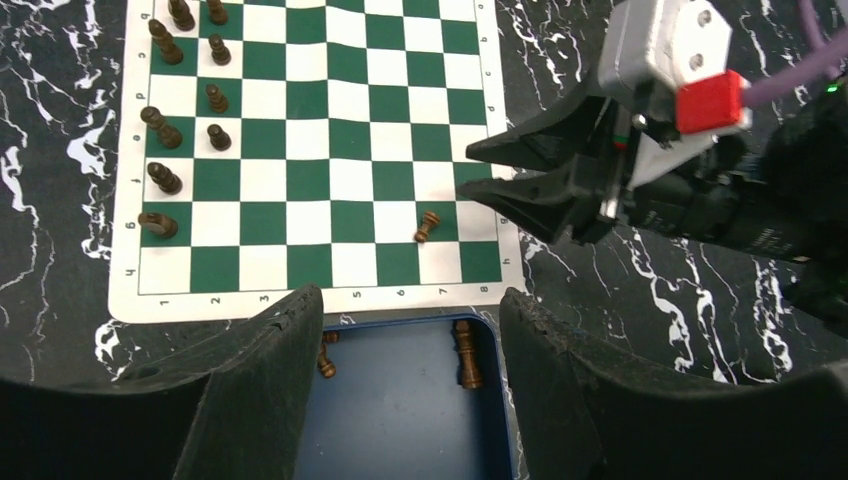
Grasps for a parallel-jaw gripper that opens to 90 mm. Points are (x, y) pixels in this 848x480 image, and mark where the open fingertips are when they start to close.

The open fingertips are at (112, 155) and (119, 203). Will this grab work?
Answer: No

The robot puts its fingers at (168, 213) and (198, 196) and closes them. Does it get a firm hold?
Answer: No

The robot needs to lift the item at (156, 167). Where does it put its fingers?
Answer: [[167, 163], [170, 202]]

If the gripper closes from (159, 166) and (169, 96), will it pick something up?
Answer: Yes

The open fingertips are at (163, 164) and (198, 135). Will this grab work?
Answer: No

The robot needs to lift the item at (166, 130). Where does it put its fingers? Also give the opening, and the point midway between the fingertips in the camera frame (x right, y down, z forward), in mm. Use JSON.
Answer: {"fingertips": [[145, 144], [183, 118]], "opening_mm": 35, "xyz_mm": [-198, -89, 338]}

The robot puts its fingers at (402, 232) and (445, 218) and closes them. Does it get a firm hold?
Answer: Yes

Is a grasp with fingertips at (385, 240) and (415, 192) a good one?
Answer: No

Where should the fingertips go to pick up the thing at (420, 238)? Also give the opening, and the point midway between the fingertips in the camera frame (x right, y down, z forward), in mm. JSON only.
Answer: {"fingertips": [[412, 255], [438, 204]], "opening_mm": 51, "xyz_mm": [9, -13, 378]}

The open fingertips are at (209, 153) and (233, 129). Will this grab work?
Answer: Yes

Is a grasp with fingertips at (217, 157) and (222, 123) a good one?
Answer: Yes

